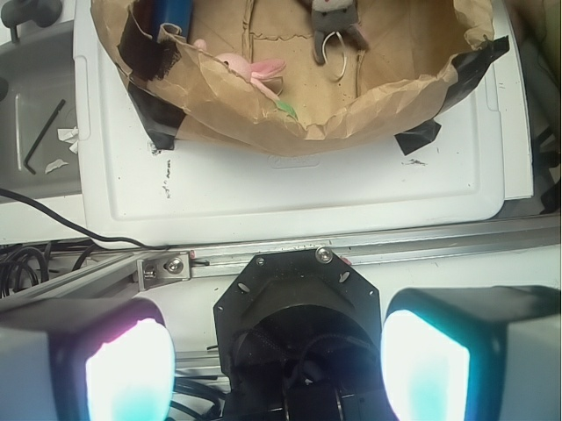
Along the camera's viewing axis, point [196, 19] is 27.3 centimetres out.
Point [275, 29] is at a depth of 27.3 centimetres.
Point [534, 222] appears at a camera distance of 30.3 centimetres.
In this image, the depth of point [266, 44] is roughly 27.4 centimetres.
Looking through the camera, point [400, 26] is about 25.0 centimetres away.
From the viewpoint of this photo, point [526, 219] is 30.4 centimetres away.
